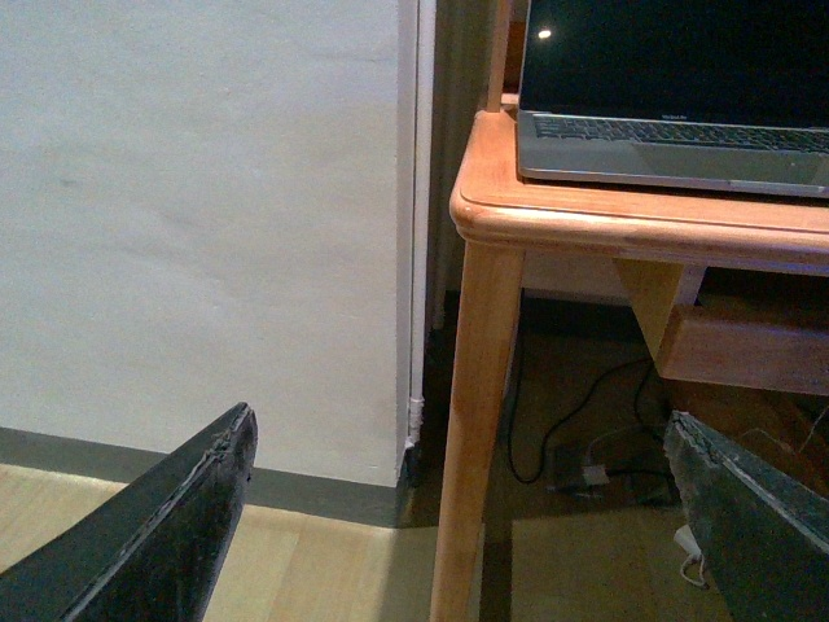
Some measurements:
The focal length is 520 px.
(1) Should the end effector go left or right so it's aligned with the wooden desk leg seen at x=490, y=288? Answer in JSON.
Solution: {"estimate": "right"}
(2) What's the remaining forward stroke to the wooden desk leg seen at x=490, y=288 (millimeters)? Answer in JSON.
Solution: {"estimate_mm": 236}
